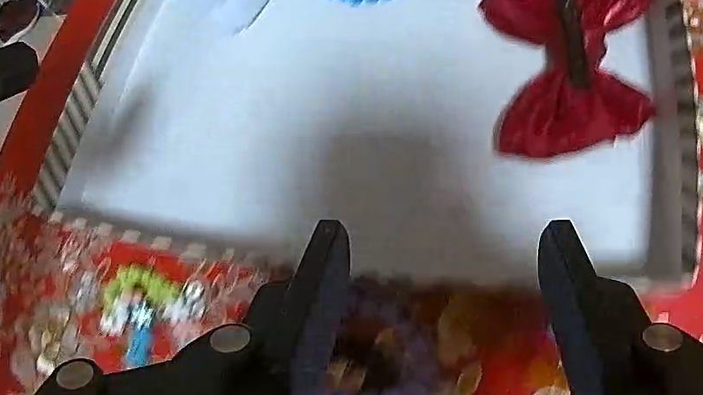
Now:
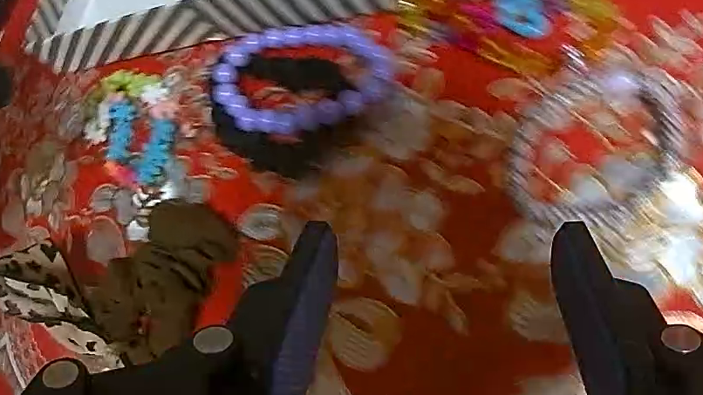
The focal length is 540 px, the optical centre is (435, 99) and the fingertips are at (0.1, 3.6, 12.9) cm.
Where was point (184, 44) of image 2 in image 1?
[208, 258]
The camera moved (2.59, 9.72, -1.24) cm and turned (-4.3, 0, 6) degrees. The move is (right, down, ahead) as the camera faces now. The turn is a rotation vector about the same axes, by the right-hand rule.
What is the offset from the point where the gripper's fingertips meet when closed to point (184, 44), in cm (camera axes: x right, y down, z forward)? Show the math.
Same point in image 1: (208, 258)
Lens distortion: too large to triangulate
Depth by eye: about 25.1 cm
Right of the camera: about -12.7 cm
Down from the camera: about -2.8 cm
From the fingertips = (right, down, depth) - fingertips = (-12.7, -2.8, 25.1) - (0.1, 3.6, 12.9) = (-12.8, -6.4, 12.2) cm
Between the fingers? no
